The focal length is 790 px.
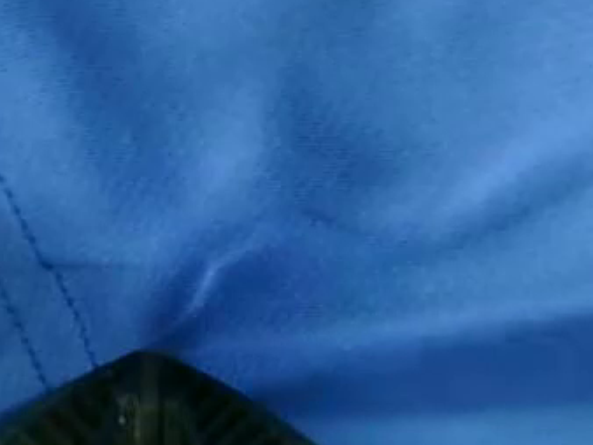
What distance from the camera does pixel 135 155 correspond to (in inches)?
4.10

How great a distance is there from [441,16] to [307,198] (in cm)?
2.9

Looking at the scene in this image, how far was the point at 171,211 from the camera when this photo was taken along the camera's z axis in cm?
10.7

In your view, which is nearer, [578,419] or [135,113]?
[135,113]

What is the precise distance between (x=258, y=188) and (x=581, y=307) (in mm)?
53

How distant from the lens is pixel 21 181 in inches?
4.02

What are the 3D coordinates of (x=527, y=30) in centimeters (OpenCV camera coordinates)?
(2.9, -2.5, 10.8)

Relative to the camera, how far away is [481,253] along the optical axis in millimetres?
118

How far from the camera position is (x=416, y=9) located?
10.5cm

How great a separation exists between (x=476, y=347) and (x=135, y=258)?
54 millimetres

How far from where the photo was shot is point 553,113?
11.2 cm

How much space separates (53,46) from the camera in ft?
0.325

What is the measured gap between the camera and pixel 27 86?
0.327ft

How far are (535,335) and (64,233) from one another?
0.237ft

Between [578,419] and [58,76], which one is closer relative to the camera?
[58,76]

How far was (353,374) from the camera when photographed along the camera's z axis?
122 millimetres

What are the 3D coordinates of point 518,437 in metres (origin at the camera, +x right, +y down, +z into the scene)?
(0.035, 0.035, 0.131)

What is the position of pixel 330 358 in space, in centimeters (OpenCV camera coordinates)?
(0.5, 2.0, 12.0)

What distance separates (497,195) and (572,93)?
0.053 feet

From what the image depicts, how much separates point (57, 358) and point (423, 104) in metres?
0.062
